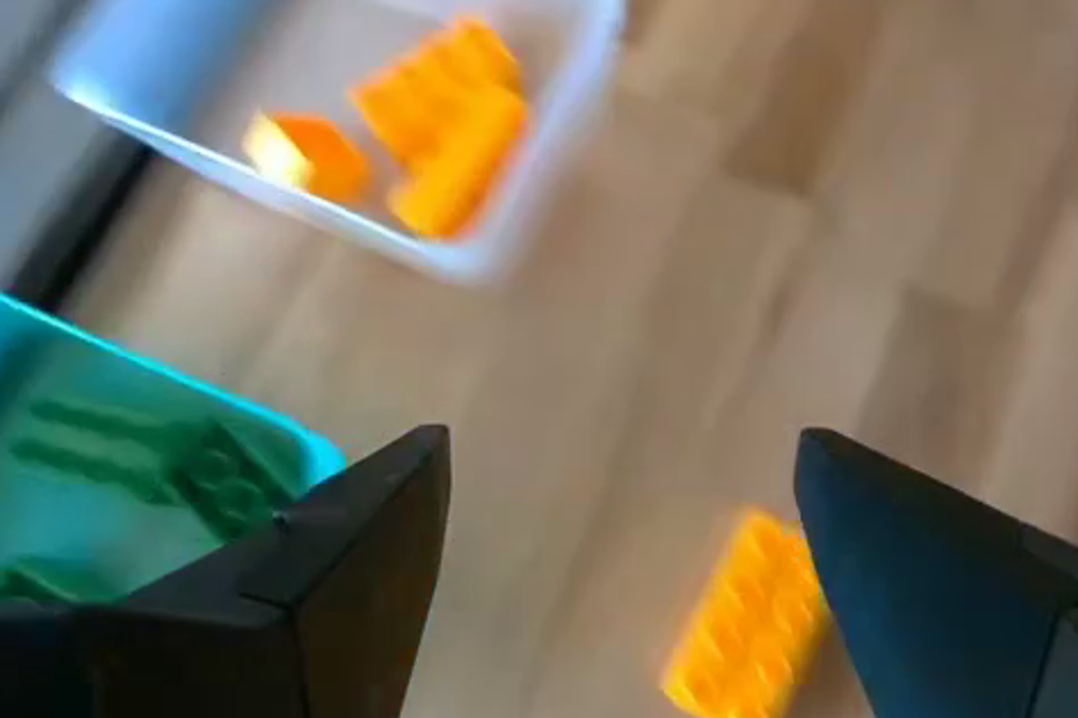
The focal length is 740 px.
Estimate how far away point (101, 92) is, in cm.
29.5
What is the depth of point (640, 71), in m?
0.318
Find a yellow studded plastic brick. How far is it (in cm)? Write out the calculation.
Position in the image: (758, 621)
Opposite edges: (700, 600), (812, 656)
Span in the image = sqrt((812 - 700)**2 + (656 - 600)**2) = 125 px
Actual span ~ 3.7 cm
Depth = focal length * actual span / span in the image = 740 * 3.7 / 125 = 21.9 cm
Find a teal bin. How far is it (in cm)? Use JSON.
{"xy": [55, 469], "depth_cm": 30.0}
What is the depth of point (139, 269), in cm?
32.4
